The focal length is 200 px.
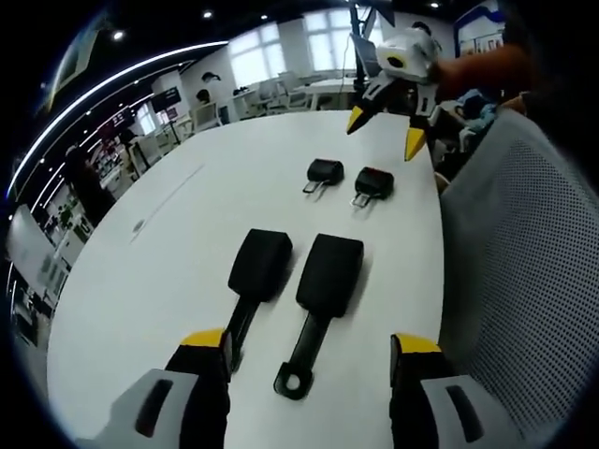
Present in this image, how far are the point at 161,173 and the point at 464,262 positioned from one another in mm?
827

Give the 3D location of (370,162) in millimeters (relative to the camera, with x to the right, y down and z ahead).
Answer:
(115, -140, 336)

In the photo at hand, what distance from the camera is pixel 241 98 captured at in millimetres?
2933

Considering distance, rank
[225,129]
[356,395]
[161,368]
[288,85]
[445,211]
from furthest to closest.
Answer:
[288,85] > [225,129] > [445,211] > [161,368] > [356,395]

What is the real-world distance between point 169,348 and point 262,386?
0.126 meters

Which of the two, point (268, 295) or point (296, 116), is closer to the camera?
point (268, 295)

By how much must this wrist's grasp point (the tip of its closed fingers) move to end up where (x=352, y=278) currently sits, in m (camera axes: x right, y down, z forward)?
(0.036, -0.023, 0.055)

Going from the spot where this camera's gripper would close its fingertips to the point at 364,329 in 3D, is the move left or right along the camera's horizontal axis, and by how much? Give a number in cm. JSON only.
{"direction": "right", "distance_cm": 4.8}

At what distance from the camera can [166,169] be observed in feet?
1.784

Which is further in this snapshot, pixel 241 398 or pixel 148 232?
pixel 148 232

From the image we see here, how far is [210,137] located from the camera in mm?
660

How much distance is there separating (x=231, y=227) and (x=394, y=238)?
0.732 ft

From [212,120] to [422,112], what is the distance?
3770 mm

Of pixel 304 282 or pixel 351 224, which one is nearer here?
pixel 304 282

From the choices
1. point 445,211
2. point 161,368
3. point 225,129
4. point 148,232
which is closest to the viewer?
point 161,368

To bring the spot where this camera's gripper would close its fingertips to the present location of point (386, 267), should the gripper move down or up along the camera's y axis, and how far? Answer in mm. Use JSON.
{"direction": "up", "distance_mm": 26}

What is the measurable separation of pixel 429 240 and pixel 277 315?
7.63 inches

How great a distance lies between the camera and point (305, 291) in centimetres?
17.1

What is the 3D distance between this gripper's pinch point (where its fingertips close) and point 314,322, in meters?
0.058

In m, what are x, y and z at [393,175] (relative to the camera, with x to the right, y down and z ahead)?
(0.144, -0.105, 0.301)

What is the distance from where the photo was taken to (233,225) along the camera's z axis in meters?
0.279

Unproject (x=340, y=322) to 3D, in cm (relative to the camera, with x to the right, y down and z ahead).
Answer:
(3.0, 7.9, 17.2)

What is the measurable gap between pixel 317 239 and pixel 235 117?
152.95 inches

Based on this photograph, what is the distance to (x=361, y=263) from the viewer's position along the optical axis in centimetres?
19.2

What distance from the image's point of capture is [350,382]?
0.134m

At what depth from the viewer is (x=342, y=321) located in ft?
0.566

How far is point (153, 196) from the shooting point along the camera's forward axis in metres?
0.422
